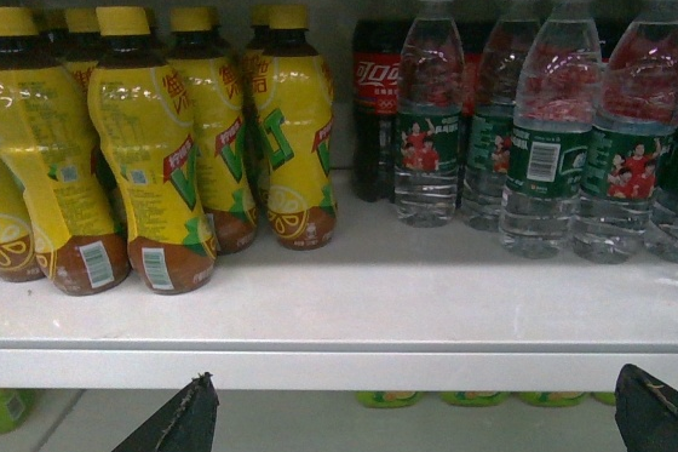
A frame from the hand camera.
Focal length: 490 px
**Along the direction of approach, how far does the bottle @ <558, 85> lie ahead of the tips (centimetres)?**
About 33.2 cm.

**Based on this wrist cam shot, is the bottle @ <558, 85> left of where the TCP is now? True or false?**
False.

